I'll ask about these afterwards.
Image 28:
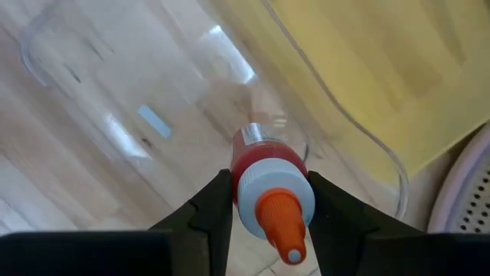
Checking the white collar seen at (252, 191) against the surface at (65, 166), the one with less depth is the white collar seen at (252, 191).
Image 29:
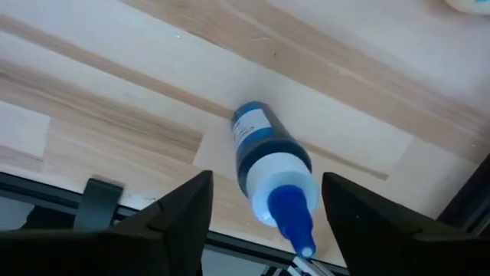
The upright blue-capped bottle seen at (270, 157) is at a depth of 10.0 centimetres.
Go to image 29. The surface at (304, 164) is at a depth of 10.2 centimetres.
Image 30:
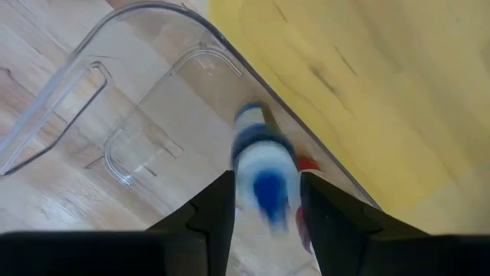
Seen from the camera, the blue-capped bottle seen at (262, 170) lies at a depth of 9.9 centimetres.
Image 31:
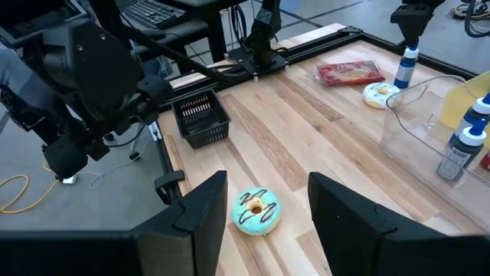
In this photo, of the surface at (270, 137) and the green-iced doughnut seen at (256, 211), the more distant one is the surface at (270, 137).
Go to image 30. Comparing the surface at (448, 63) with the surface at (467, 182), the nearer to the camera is the surface at (448, 63).
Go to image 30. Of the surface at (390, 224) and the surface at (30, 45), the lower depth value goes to the surface at (390, 224).
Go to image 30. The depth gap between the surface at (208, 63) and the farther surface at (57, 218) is 5.1 centimetres.
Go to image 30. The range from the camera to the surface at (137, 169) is 22.4 centimetres.
